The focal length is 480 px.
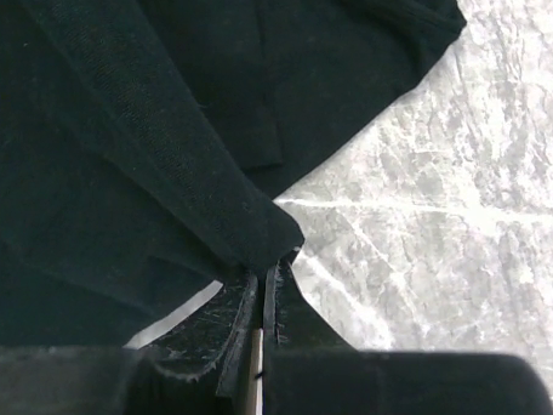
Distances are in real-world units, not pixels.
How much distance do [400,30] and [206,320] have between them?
193mm

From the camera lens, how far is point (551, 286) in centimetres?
28.3

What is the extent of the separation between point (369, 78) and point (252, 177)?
0.259 ft

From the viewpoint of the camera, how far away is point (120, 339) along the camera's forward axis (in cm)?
25.0

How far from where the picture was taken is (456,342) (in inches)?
11.07

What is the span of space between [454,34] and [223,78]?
0.376ft

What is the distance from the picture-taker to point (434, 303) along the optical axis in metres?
0.28

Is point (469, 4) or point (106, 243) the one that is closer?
point (106, 243)

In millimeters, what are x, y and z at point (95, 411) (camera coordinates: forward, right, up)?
(32, -12, -14)

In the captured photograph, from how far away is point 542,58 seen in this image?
26.3 cm

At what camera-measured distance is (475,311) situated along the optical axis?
0.28 m

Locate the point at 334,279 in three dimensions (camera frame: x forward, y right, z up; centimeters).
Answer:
(26.8, 3.2, -4.0)

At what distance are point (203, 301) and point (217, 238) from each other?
102 millimetres

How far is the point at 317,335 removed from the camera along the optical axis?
85mm

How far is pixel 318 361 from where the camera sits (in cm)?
3.4

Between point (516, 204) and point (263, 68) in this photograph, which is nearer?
point (263, 68)

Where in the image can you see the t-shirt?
[127,100]

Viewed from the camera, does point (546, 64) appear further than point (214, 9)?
Yes
